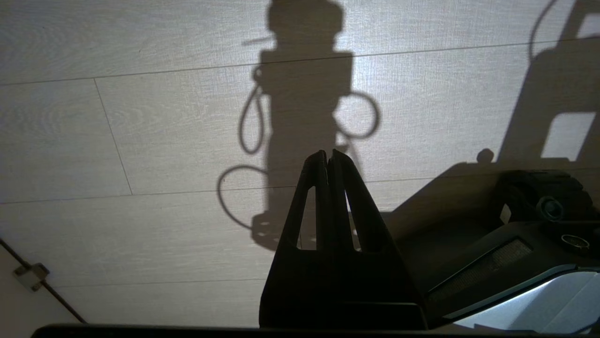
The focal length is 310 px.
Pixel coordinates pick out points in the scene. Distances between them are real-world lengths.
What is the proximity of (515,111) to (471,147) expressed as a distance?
0.250 ft

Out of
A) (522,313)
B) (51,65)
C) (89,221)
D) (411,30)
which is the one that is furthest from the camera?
(89,221)

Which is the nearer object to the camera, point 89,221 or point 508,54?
point 508,54

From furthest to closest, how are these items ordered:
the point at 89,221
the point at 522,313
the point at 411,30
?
the point at 89,221, the point at 411,30, the point at 522,313

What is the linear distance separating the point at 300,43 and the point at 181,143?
0.239 metres

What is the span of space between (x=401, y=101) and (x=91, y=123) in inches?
18.71

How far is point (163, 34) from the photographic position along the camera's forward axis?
0.421 m

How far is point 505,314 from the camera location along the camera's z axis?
28.2cm

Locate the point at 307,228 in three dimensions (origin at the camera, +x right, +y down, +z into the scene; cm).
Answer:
(1.2, 9.8, 53.4)

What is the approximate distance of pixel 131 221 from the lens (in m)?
0.549

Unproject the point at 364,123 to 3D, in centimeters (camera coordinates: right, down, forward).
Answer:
(9.6, -7.3, 46.2)

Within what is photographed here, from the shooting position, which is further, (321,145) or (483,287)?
(321,145)

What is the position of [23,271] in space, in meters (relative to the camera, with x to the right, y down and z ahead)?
(-0.525, 0.188, 0.575)

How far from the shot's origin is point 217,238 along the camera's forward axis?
0.556m

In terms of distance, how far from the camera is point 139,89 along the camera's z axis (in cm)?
45.2

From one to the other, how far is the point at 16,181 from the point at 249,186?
0.407m

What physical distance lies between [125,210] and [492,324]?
55.8cm

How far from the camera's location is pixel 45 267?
1.979 feet

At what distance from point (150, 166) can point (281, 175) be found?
21.6 cm

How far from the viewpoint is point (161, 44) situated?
426 mm

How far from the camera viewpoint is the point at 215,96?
453 mm

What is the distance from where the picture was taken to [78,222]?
0.556 m

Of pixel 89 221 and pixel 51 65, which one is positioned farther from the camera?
pixel 89 221
